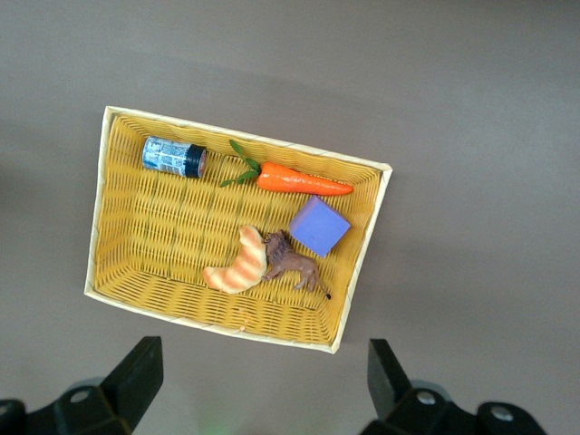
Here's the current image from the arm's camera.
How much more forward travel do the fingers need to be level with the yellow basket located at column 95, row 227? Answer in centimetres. 34 centimetres
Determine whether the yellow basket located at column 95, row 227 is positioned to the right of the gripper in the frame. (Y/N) N
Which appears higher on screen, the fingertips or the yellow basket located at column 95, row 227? the yellow basket located at column 95, row 227
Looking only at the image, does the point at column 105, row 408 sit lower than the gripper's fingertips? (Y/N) Y
